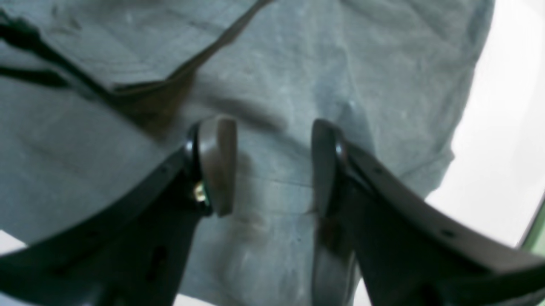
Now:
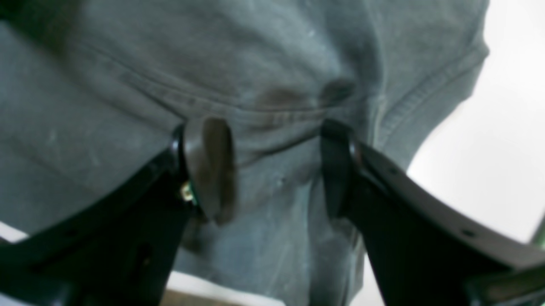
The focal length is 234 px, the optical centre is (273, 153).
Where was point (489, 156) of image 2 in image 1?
hidden
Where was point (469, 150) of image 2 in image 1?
hidden
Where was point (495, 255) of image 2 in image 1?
on the gripper
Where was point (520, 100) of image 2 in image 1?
[450, 194]
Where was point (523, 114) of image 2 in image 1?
[454, 204]
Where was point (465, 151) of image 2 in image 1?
hidden
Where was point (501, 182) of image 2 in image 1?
hidden
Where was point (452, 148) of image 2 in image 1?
hidden
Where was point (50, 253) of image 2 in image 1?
on the gripper
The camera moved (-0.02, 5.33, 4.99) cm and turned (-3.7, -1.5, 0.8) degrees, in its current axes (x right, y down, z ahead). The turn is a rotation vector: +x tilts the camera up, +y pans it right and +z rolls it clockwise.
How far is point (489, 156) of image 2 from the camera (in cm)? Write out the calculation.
Same point in image 1: hidden, so can't triangulate
Depth by eye ≈ 15.0 cm
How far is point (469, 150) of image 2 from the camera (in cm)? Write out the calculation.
Same point in image 1: hidden, so can't triangulate
Depth by eye ≈ 14.6 cm
